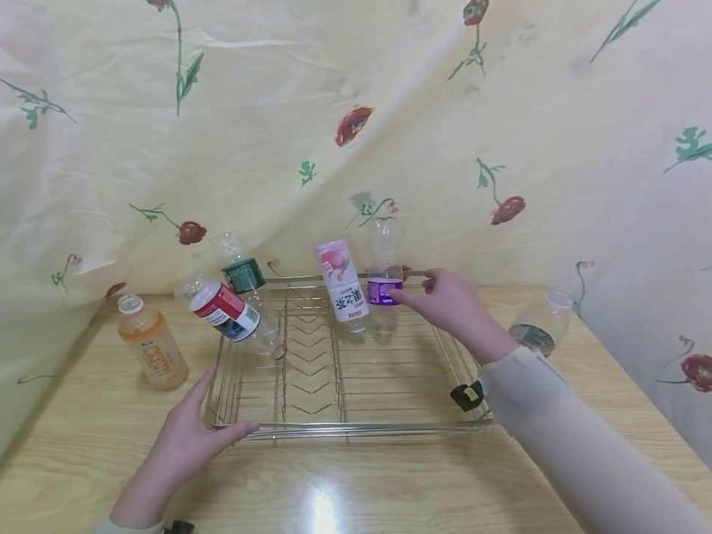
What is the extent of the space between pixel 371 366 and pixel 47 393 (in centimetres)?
56.1

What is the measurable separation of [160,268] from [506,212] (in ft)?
2.25

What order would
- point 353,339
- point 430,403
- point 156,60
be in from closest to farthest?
point 156,60 < point 430,403 < point 353,339

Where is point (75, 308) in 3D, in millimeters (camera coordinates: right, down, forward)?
(-493, 81, 558)

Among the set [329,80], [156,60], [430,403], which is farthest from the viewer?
[430,403]

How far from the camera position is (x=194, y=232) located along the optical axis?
0.64 metres

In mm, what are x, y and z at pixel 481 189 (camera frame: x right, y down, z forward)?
(216, -150, 655)

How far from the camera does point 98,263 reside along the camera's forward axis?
0.56 m

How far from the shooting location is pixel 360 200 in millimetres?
645

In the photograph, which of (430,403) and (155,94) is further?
(430,403)

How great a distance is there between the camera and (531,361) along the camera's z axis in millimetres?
393

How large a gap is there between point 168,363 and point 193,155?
0.36m

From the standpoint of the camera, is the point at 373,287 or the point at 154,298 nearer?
the point at 373,287

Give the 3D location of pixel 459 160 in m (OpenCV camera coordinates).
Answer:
(0.170, -0.197, 0.615)

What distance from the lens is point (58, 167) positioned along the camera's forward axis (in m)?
0.44

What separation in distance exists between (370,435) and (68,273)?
0.57 metres

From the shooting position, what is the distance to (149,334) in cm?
46.8

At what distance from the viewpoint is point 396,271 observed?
64.0 cm

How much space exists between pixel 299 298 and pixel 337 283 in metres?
0.12

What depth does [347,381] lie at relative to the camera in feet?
1.98

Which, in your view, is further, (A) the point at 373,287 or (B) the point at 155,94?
(A) the point at 373,287

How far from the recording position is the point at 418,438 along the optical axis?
0.55 meters

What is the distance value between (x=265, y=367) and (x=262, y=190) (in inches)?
13.79
